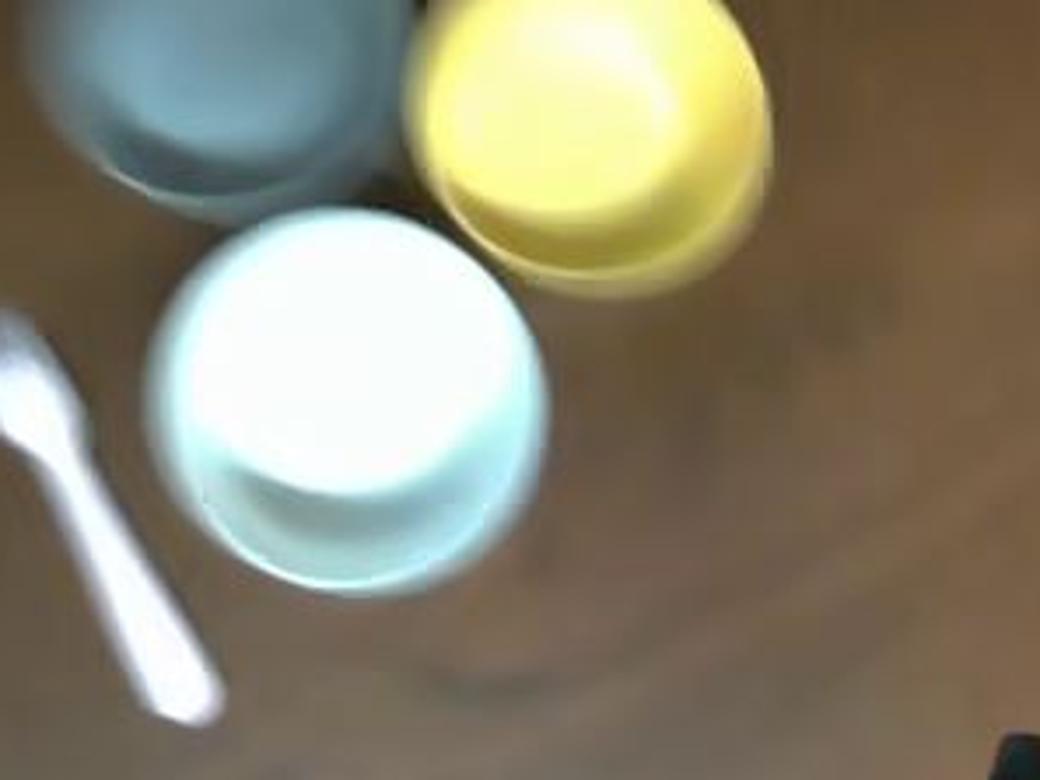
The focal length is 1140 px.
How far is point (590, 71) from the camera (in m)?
0.422
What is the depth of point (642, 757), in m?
0.397
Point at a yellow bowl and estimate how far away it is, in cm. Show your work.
Location: (586, 99)
Endpoints: (407, 113), (768, 113)
Apparent span = 768 - 407 = 361 px
True span ≈ 12.5 cm
Distance from the camera = focal length * true span / apparent span = 1140 * 12.5 / 361 = 39.5 cm
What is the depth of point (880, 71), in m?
0.438
